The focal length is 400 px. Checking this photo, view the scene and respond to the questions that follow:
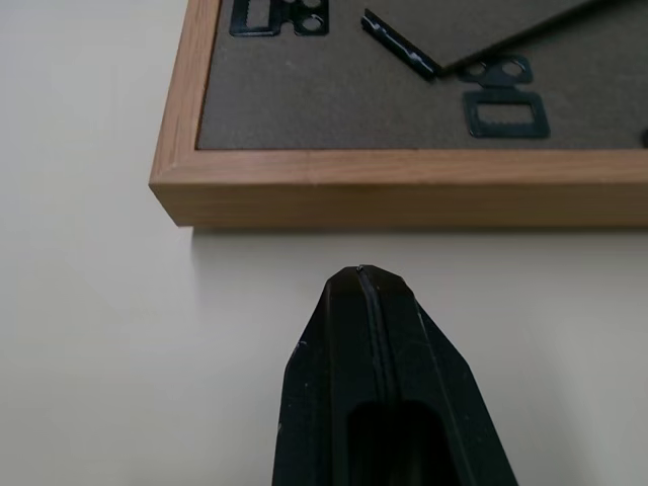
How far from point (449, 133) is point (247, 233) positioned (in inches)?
2.59

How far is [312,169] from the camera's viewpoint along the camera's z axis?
0.339 feet

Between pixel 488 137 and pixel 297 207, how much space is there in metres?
0.056

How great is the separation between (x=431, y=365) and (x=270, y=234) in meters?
0.074

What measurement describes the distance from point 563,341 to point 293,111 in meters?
0.100

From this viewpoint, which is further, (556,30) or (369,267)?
(556,30)

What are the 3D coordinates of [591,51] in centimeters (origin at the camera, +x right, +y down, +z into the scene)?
(8.4, -5.9, 12.1)

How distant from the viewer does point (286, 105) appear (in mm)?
112

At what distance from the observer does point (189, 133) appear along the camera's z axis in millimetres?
101

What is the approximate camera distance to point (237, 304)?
116 millimetres

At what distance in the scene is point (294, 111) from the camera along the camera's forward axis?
0.366 ft

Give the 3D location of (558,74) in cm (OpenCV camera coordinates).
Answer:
(7.1, -5.0, 11.8)

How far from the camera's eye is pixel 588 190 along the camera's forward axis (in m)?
0.105

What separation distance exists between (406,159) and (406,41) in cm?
4.0

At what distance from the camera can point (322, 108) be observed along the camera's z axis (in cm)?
11.2

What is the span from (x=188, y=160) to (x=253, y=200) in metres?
0.020

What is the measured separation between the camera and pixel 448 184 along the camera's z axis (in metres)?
0.103

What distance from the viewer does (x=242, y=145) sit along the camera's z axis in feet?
0.340

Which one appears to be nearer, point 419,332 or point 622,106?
point 419,332

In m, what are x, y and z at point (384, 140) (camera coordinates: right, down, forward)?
(0.018, -0.028, 0.108)
